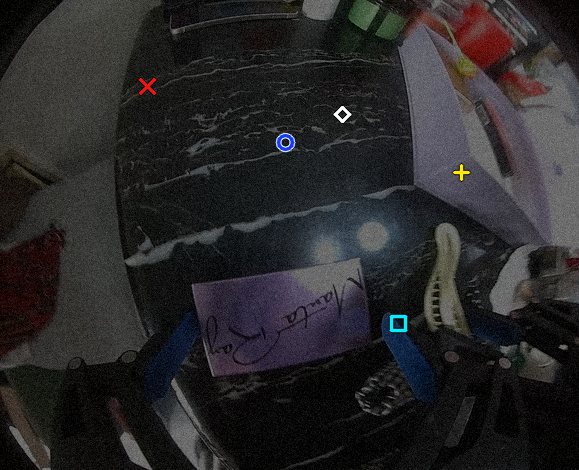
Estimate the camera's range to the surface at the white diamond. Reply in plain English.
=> Seen from the camera, the surface at the white diamond lies at a depth of 0.142 meters.
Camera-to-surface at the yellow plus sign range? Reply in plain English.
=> The z-distance from the camera to the surface at the yellow plus sign is 0.109 meters.
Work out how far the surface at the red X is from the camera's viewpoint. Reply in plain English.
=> The surface at the red X lies at roughly 0.118 meters from the camera.
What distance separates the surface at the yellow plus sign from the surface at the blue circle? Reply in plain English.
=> From the surface at the yellow plus sign to the surface at the blue circle it is 0.121 meters.
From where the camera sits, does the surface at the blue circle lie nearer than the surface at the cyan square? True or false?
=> false
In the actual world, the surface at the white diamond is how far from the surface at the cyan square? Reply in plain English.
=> As the crow flies, the surface at the white diamond to the surface at the cyan square is 0.144 meters.
